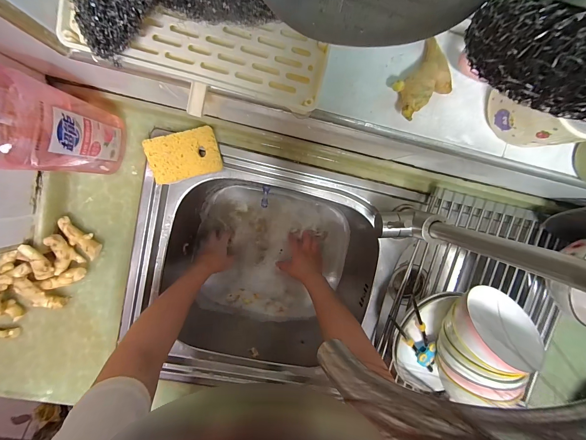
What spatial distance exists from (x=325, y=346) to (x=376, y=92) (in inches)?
9.71

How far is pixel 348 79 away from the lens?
0.26 m

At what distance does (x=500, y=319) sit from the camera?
410 mm

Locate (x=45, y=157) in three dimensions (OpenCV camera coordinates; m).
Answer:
(-0.259, -0.065, 0.276)

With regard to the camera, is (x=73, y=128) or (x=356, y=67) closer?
(x=356, y=67)

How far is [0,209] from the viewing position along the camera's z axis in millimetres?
335

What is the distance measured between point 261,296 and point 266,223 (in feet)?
0.62

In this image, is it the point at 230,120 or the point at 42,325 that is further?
the point at 42,325

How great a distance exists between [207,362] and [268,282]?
22.5cm

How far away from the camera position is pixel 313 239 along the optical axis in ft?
2.11

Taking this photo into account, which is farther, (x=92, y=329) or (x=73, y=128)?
(x=92, y=329)

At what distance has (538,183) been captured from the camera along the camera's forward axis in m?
0.42

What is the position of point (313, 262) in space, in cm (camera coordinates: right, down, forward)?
(4.7, 10.1, 61.9)

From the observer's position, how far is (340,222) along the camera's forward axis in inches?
25.85

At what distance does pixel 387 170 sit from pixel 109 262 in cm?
50.1

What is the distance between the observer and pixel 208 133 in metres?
0.41

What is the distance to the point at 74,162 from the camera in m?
0.33

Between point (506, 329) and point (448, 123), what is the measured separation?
1.103 feet

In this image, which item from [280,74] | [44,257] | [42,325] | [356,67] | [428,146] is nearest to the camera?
[280,74]

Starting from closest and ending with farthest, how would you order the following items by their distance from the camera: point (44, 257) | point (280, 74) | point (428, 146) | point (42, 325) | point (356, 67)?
1. point (280, 74)
2. point (356, 67)
3. point (428, 146)
4. point (44, 257)
5. point (42, 325)

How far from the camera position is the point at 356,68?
26.3 cm

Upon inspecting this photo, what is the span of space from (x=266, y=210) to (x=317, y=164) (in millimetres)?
234

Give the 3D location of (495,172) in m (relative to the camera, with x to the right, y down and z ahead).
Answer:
(0.329, -0.076, 0.428)
